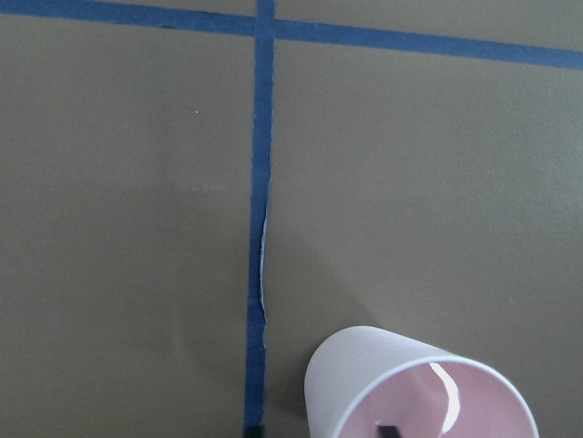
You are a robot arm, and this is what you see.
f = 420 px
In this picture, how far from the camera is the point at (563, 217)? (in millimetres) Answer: 239 millimetres
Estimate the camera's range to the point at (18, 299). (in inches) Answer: 7.7 inches
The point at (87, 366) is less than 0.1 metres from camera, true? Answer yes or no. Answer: no
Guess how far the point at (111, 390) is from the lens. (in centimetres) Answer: 20.1 centimetres
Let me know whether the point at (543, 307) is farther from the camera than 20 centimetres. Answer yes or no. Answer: yes
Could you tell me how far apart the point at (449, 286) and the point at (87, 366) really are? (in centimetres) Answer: 18.6 centimetres
